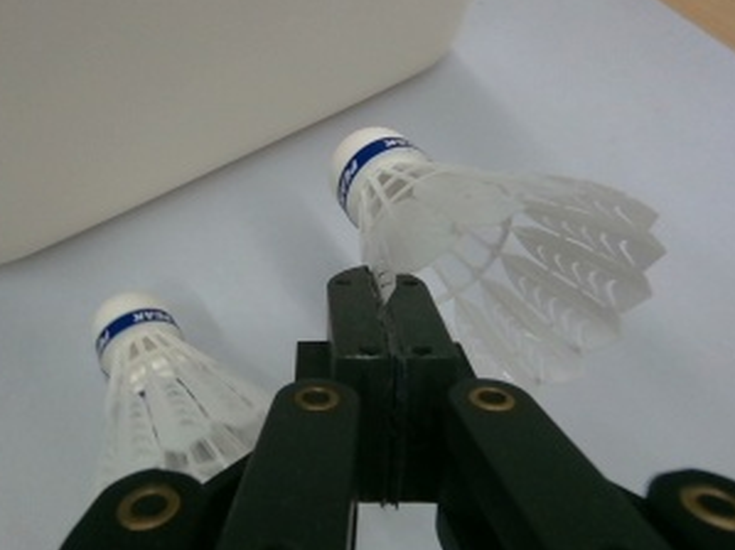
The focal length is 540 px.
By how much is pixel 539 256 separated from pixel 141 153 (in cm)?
13.2

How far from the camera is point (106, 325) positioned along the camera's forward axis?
0.15 meters

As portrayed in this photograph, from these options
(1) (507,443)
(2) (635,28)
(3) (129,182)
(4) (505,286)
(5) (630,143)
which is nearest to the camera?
(1) (507,443)

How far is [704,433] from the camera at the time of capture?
186 millimetres

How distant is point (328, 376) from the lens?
8.5 centimetres

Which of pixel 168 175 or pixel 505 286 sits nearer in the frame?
pixel 505 286

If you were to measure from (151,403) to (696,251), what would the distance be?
0.689 ft

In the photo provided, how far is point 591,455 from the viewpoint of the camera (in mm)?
178

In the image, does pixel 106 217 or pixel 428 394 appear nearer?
pixel 428 394

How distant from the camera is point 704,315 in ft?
0.68

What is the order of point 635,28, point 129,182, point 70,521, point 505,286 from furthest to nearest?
point 635,28, point 129,182, point 70,521, point 505,286

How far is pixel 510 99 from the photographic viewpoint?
252mm

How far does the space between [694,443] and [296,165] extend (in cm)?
17.5

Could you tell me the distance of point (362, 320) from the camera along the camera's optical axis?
0.09 metres

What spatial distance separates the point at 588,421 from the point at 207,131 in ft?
0.54

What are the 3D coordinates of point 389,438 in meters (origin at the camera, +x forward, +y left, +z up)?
(0.079, -0.003, -0.024)

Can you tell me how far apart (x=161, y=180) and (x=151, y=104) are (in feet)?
0.12

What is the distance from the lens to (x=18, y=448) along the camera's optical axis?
0.16 m

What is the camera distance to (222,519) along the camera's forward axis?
2.36 inches

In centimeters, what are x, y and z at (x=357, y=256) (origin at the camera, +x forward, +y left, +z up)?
(20.4, 0.4, 0.7)

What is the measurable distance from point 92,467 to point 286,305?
8.1 centimetres

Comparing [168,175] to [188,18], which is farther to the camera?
[168,175]

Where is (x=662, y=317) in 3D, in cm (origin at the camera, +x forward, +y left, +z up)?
(20.5, -10.8, -1.6)
